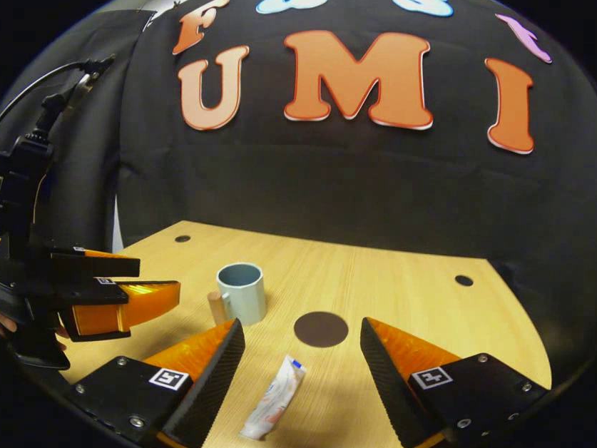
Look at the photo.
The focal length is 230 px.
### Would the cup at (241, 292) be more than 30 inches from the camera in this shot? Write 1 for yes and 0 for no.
0

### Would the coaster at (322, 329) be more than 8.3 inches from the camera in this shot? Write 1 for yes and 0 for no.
1

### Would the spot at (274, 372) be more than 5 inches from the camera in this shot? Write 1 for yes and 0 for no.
1

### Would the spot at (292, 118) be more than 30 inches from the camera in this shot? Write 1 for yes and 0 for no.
0

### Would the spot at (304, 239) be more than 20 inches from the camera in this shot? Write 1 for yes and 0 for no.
1

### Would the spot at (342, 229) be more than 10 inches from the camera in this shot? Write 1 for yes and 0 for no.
1

